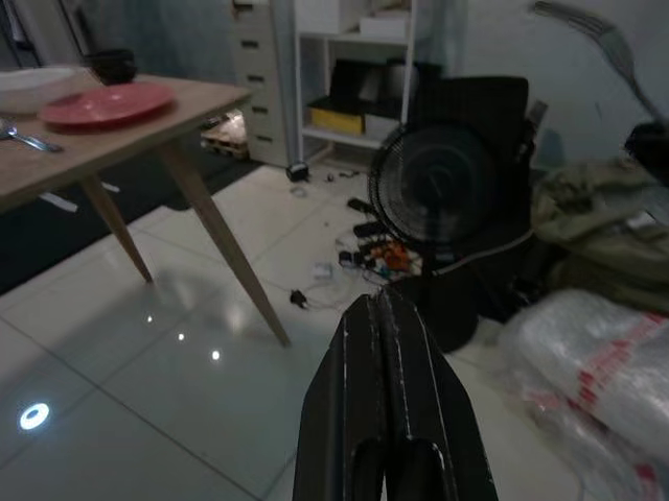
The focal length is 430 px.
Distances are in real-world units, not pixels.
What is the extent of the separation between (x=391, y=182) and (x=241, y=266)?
382 millimetres

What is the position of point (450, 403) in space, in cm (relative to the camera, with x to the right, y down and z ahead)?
(1.8, 2.5, 7.0)

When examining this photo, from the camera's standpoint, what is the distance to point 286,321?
1210 mm

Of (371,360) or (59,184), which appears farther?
(59,184)

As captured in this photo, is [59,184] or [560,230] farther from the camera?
[560,230]

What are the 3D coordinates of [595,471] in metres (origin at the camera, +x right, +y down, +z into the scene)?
(0.503, 0.433, 0.828)

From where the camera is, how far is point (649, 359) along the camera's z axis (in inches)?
29.76

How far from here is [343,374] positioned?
82 mm

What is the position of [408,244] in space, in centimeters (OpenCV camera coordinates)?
(16.2, -1.4, 99.4)

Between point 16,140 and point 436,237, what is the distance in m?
0.79

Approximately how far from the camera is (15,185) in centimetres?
46.8

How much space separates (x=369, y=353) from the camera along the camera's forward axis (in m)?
0.08

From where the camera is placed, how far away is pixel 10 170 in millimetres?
502

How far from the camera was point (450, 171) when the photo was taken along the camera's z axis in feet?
3.08

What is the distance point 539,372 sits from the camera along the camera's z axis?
0.88m

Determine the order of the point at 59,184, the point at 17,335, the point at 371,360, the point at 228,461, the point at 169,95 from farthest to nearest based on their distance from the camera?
the point at 17,335
the point at 228,461
the point at 169,95
the point at 59,184
the point at 371,360

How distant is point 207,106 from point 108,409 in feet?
2.53

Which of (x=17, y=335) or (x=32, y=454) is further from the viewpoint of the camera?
(x=17, y=335)

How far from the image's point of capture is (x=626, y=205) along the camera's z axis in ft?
3.00

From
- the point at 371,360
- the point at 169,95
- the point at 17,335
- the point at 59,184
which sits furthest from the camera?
the point at 17,335

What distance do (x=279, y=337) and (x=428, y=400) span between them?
3.532 ft

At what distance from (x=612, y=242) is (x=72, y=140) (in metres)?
0.98

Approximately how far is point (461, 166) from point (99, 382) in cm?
102.7
